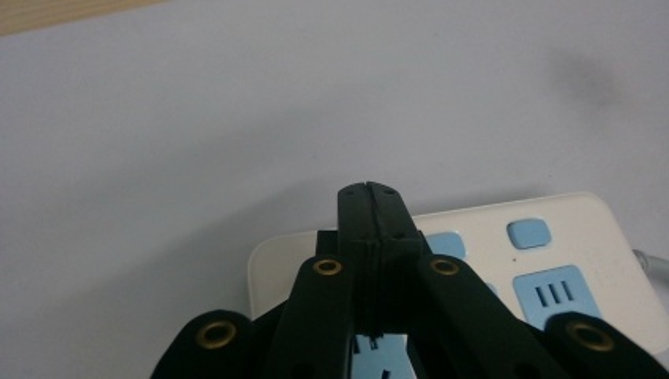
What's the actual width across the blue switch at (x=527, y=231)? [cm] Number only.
1.1

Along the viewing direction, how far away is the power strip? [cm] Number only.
14.3

